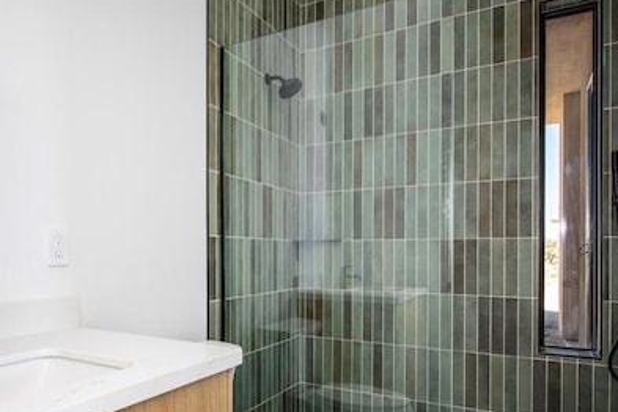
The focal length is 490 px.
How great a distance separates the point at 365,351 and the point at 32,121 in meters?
1.71

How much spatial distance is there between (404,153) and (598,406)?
1.42 m

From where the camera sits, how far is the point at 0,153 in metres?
1.26

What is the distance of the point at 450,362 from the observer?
2351 mm

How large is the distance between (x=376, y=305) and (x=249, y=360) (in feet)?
2.12

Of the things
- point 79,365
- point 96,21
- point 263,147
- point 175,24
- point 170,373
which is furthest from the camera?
point 263,147

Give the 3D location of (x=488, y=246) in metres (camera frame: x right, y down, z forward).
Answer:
(0.83, 0.20, 2.47)

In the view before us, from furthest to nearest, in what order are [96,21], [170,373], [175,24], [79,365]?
[175,24] → [96,21] → [79,365] → [170,373]

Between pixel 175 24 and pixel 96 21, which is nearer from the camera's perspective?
pixel 96 21

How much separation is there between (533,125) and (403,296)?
101 cm

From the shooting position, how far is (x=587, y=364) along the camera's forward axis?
2379mm

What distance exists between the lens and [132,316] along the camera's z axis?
1.67 m

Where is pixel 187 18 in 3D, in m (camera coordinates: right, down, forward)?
(-0.51, -0.78, 2.09)

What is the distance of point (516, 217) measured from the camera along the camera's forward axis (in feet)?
8.09

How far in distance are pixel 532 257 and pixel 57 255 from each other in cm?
206

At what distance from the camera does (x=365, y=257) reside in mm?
2361

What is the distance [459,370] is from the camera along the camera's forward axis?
2.40m

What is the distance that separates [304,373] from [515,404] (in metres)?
1.00

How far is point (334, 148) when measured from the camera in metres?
2.46

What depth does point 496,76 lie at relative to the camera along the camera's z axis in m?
2.56

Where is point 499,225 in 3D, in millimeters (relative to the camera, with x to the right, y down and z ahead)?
(878, 103, 2475)

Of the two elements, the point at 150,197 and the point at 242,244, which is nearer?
the point at 150,197

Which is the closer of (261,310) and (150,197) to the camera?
(150,197)
